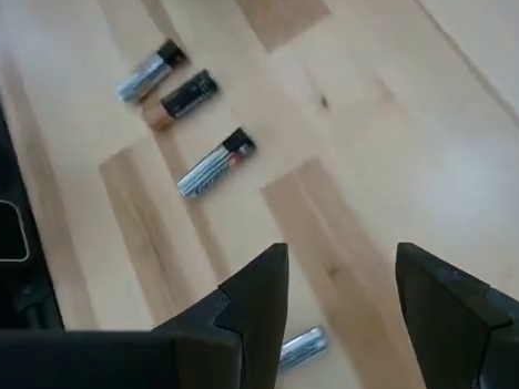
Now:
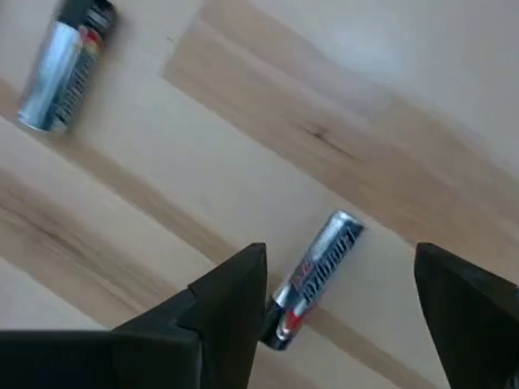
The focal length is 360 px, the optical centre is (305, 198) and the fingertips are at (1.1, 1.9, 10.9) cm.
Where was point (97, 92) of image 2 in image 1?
[221, 184]
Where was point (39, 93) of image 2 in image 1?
[192, 174]
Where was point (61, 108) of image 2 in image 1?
[199, 185]
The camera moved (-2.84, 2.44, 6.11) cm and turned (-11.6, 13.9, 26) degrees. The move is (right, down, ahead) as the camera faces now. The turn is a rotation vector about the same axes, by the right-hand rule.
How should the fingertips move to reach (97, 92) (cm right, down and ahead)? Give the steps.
In image 1: (221, 184)
Lens distortion: small
Corrected for the turn = (221, 184) rotated by (11.6, -13.9, -26) degrees = (107, 171)
Disparity in y = 171 - 92 = 79 px
Pixels from centre = 171 - 198 = -27 px
Depth = (focal length × move down - pixels from centre × move ahead) / disparity = (360 × 2.44 - (-27) × 6.11) / 79 = (878.4 - (-164.97)) / 79 = 1043.37 / 79 = 13.2 cm
Right of the camera ≈ -7.8 cm
Down from the camera ≈ -3.9 cm
From the fingertips = (right, down, depth) - fingertips = (-7.8, -3.9, 13.2) - (1.1, 1.9, 10.9) = (-8.9, -5.8, 2.3) cm
Is that point where the fingertips would close? no
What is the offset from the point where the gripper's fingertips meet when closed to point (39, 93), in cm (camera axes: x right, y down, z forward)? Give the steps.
In image 1: (192, 174)
Lens distortion: small
Corrected for the turn = (192, 174) rotated by (11.6, -13.9, -26) degrees = (69, 176)
Disparity in y = 176 - 93 = 83 px
Pixels from centre = 176 - 198 = -22 px
Depth = (focal length × move down - pixels from centre × move ahead) / disparity = (360 × 2.44 - (-22) × 6.11) / 83 = (878.4 - (-134.42)) / 83 = 1012.82 / 83 = 12.2 cm
Right of the camera ≈ -9.2 cm
Down from the camera ≈ -3.6 cm
From the fingertips = (right, down, depth) - fingertips = (-9.2, -3.6, 12.2) - (1.1, 1.9, 10.9) = (-10.3, -5.5, 1.3) cm
Is that point where the fingertips would close? no
